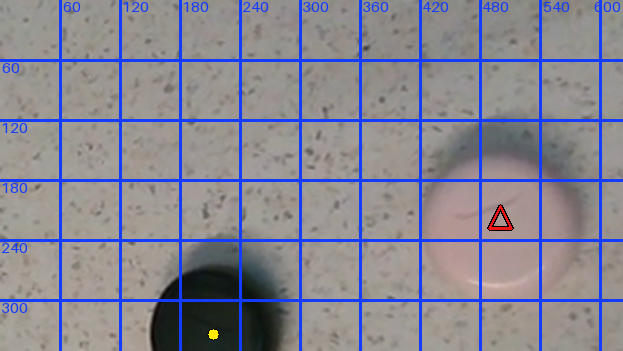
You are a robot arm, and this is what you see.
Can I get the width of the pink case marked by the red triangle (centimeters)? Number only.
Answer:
4.8
